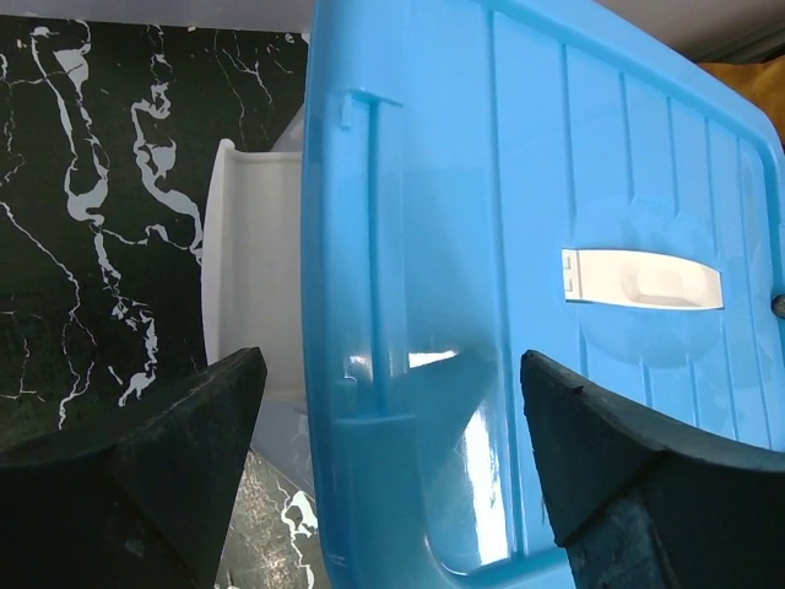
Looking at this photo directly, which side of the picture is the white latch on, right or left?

Right.

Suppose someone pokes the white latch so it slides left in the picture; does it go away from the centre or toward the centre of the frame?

Toward the centre.

